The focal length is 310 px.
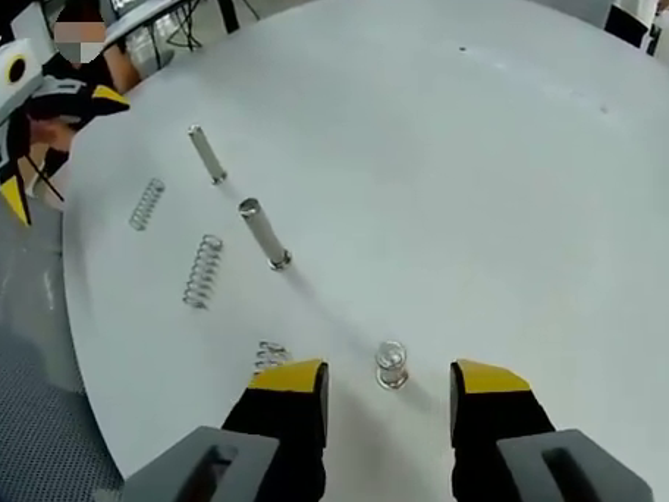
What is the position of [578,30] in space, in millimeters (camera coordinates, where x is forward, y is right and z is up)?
(432, 577, 541)

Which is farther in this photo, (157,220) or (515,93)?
(515,93)

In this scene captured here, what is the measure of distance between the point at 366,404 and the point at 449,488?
0.213 feet

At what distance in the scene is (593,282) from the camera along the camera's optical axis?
153 mm

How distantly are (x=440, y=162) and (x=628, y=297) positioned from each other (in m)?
0.18

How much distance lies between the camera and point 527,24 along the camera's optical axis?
428 millimetres

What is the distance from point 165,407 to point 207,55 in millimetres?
603

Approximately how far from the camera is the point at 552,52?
34.5 cm

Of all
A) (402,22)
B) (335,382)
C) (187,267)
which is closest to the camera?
(335,382)

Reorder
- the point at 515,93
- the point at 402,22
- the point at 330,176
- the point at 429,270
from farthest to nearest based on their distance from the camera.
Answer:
the point at 402,22, the point at 515,93, the point at 330,176, the point at 429,270

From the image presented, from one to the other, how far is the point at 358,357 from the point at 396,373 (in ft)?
0.13

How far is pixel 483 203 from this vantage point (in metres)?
0.20

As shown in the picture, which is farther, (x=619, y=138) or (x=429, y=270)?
(x=619, y=138)

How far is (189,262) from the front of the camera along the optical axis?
0.22 metres

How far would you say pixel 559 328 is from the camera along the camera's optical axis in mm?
146

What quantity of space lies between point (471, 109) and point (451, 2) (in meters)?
0.53

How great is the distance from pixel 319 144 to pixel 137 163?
0.768 ft

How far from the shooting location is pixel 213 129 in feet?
1.02

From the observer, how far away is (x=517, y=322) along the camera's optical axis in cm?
15.5

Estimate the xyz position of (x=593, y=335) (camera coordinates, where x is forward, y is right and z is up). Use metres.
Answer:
(0.136, 0.155, -0.056)

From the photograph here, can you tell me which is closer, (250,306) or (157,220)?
(250,306)

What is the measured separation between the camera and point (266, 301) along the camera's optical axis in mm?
191

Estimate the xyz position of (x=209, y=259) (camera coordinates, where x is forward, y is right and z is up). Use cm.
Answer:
(21.6, -9.2, -0.7)
